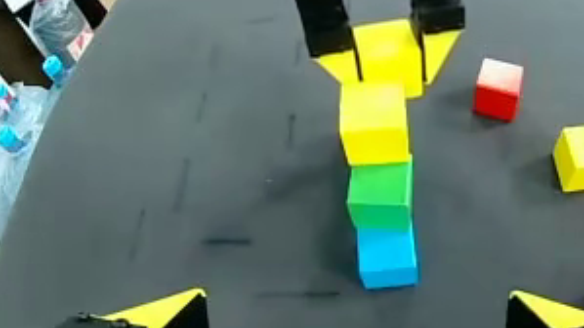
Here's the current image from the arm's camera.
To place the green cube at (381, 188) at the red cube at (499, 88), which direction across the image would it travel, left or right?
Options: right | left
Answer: right
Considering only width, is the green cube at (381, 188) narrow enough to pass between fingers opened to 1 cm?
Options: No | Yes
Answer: No
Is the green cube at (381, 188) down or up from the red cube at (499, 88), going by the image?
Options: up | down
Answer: down
